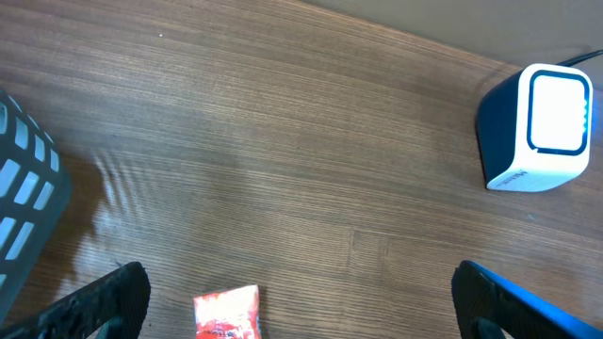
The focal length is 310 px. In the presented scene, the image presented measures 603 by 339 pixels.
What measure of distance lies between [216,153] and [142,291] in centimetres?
23.2

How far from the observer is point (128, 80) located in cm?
32.5

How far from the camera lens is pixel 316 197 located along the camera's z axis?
31.8 cm

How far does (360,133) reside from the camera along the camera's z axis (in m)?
0.352

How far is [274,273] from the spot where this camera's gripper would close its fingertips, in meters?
0.203

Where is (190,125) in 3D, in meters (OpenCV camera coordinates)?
(-0.117, -0.047, 0.320)

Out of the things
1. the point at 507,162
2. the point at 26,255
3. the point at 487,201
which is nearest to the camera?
the point at 26,255

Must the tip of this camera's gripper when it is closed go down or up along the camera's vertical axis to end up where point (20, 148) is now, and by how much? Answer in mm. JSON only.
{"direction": "up", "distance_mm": 48}

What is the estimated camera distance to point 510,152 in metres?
0.314

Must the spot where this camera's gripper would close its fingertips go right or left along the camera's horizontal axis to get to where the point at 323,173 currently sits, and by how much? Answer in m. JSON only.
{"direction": "right", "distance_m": 0.024}

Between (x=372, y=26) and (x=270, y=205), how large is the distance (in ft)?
0.922

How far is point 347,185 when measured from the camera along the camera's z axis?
0.328 metres

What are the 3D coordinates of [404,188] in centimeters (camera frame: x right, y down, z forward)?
(11.4, 2.1, 33.8)

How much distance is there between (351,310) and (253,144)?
0.627ft

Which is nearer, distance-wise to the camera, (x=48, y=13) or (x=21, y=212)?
(x=21, y=212)

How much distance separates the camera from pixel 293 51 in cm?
37.5

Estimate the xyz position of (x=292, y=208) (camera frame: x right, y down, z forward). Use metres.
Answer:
(-0.009, 0.039, 0.310)

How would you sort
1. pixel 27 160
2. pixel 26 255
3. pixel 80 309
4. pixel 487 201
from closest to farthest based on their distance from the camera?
pixel 80 309
pixel 27 160
pixel 26 255
pixel 487 201

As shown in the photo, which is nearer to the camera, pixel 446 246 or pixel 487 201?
pixel 446 246

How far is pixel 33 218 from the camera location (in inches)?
8.78

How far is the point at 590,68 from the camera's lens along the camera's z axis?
1.363 feet

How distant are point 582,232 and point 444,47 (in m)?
0.286

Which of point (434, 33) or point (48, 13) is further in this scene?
point (434, 33)

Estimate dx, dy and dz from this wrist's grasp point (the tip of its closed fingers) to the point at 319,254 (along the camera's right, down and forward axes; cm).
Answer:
(1.8, 4.9, 20.4)

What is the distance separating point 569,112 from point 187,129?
1.306 feet

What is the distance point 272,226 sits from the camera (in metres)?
0.301

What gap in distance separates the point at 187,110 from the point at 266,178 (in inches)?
4.40
